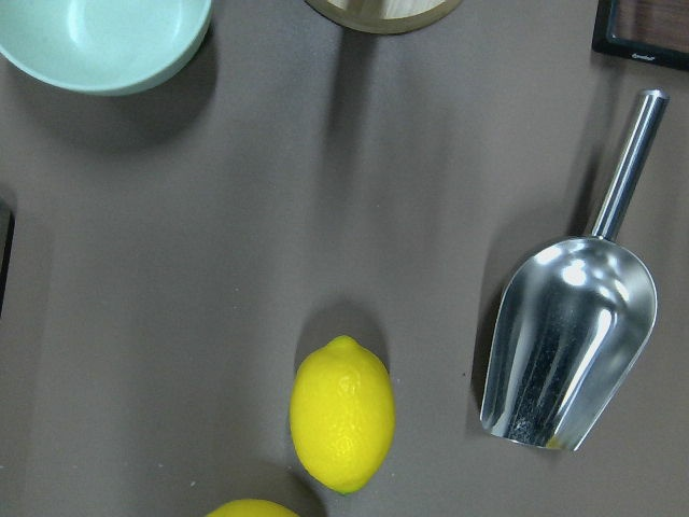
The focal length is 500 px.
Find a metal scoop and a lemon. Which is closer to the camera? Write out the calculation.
Metal scoop: at (577, 306), depth ≈ 32.0 cm
Lemon: at (342, 403), depth ≈ 27.8 cm
Comparison: 27.8 < 32.0
Closer to the camera: lemon
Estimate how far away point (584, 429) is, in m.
0.324
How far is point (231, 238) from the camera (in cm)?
33.7
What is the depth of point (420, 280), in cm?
34.5
